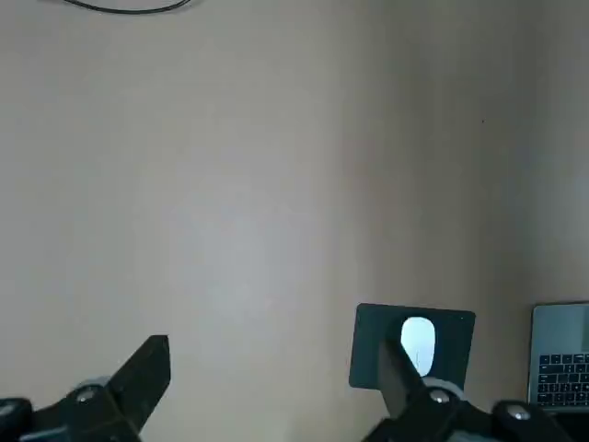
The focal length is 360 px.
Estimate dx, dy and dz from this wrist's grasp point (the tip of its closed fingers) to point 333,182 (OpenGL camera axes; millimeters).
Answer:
(70, 122, -431)

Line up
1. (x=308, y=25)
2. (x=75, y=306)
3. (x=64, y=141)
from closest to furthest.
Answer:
(x=308, y=25) → (x=64, y=141) → (x=75, y=306)

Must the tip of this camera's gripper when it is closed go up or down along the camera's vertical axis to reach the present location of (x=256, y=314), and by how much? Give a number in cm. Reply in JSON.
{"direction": "down", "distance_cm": 10.5}

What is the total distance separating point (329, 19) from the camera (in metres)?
0.545

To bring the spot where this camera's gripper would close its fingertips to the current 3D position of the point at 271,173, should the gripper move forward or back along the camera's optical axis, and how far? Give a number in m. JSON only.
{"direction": "forward", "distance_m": 0.431}

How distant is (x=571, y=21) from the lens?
21.06 inches

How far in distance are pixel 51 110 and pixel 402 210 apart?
60.1cm

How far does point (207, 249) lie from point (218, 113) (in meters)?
0.225

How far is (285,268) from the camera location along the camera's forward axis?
0.613m

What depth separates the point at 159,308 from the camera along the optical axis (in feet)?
2.074

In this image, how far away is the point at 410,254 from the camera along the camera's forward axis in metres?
0.602

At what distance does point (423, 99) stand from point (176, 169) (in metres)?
0.415

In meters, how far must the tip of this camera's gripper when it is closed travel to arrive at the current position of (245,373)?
0.545

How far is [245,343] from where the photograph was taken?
63.9cm

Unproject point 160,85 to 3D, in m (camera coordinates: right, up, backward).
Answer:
(-0.217, 0.226, -0.569)

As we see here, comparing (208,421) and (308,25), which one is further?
(208,421)

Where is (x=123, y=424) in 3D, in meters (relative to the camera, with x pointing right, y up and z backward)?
(-0.038, -0.044, -0.078)

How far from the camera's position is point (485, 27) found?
540 millimetres

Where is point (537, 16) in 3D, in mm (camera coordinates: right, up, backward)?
(363, 317, -535)

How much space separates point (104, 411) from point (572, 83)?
715 millimetres

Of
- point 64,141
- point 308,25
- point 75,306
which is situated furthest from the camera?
point 75,306

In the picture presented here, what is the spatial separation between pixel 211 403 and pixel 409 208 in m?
0.503

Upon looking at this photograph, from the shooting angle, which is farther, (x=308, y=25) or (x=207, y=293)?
(x=207, y=293)

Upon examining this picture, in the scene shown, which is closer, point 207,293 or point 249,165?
point 249,165

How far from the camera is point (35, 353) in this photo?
0.653 m

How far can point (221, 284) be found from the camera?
0.622 metres
